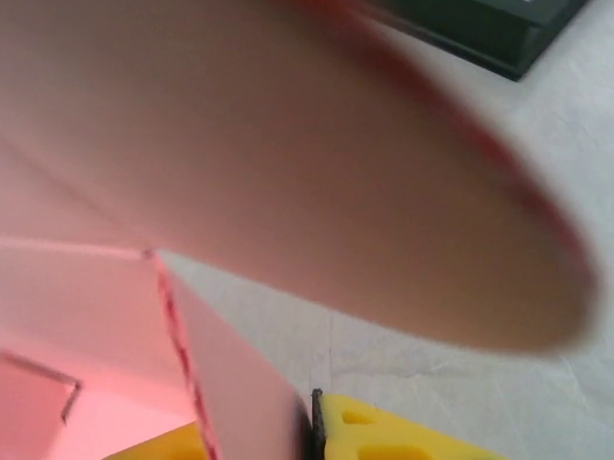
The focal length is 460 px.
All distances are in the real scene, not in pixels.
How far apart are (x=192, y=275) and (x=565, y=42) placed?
11.50 inches

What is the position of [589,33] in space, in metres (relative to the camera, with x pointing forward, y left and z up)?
(0.319, -0.192, 0.134)

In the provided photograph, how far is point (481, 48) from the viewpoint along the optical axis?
308 millimetres

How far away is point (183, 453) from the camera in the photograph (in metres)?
0.07

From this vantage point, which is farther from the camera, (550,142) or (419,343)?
(550,142)

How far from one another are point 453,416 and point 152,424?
13.6 cm

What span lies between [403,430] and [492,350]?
0.547 feet

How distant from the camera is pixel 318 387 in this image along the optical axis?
8.60 inches

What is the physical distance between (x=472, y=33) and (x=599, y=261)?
0.17 m

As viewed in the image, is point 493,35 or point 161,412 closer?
point 161,412

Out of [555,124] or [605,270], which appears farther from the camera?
[555,124]

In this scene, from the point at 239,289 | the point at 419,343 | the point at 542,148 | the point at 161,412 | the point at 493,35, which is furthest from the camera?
the point at 493,35

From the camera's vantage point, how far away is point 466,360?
8.59 inches

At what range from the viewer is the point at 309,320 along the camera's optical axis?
0.24 m

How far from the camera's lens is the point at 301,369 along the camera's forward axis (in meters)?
0.22

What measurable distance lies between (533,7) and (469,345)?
0.20 m

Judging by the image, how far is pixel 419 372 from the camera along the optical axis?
0.714ft

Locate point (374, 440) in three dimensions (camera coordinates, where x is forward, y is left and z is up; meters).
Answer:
(0.068, -0.010, -0.032)

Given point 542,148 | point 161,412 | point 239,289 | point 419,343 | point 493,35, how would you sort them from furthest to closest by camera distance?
point 493,35 → point 542,148 → point 239,289 → point 419,343 → point 161,412

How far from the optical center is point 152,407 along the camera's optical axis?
201 mm

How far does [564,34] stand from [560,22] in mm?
20

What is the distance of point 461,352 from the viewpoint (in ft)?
0.72

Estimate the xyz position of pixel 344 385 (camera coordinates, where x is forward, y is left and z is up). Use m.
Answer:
(0.218, -0.018, -0.075)
